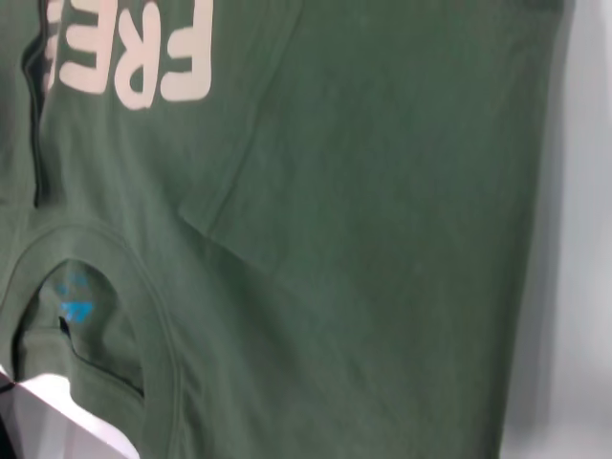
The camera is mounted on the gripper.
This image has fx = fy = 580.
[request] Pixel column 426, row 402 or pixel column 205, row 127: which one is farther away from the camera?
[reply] pixel column 205, row 127
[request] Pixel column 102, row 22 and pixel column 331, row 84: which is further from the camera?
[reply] pixel column 102, row 22
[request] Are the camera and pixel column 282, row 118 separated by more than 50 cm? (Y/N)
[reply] N
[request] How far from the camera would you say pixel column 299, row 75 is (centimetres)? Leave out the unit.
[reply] 23.1
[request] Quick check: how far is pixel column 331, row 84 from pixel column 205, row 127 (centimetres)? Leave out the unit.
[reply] 7.1
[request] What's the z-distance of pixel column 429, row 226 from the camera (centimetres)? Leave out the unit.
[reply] 20.3
